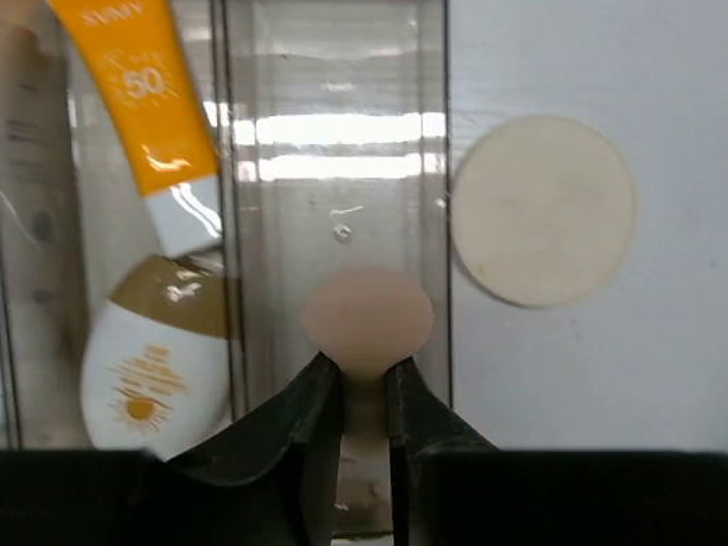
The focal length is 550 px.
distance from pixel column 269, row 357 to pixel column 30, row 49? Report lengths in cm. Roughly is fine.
16 centimetres or so.

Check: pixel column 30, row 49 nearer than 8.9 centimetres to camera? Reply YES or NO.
NO

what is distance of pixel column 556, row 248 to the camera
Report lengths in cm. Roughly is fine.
Maybe 25 centimetres.

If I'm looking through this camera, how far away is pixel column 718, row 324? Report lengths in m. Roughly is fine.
0.27 metres.

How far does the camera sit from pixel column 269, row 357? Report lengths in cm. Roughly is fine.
Looks like 26 centimetres.

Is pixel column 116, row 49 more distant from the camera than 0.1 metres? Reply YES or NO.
YES

